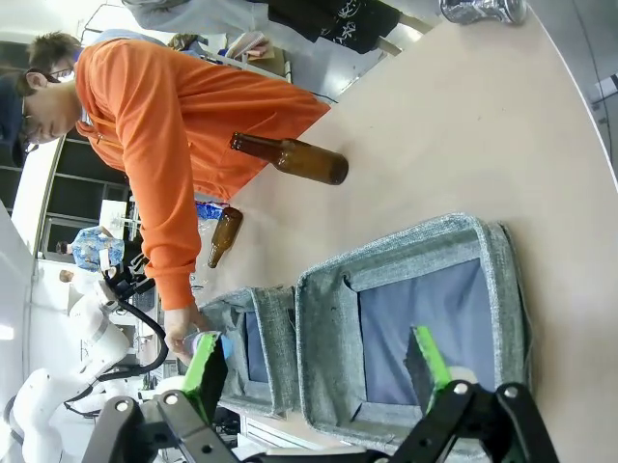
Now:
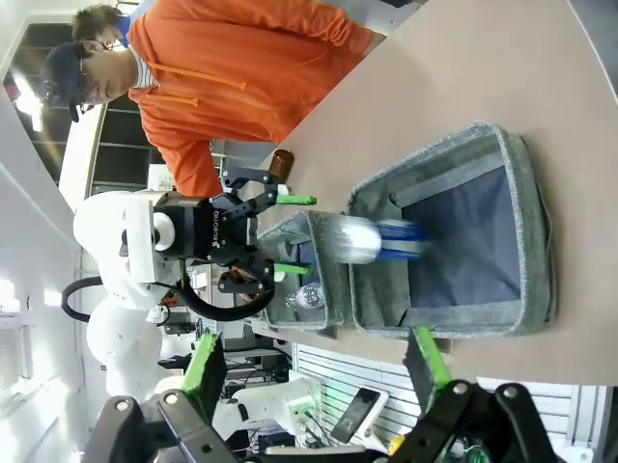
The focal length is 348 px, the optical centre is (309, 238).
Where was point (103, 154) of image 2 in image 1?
[58, 185]
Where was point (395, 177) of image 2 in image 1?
[351, 262]
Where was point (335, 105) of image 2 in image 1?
hidden
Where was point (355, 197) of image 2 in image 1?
[306, 280]
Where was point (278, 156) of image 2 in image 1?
[226, 215]
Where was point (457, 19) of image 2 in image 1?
[430, 78]
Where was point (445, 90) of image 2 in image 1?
[412, 160]
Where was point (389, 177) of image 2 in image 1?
[345, 263]
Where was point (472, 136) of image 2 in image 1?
[446, 230]
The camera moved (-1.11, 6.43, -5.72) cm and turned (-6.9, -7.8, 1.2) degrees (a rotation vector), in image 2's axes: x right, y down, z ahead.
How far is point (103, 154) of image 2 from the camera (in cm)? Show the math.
In image 1: (58, 185)
Lens distortion: too large to triangulate
Depth by eye ≈ 615.1 cm
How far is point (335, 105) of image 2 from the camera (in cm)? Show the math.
In image 1: hidden, so can't triangulate
Depth by eye ≈ 75.9 cm
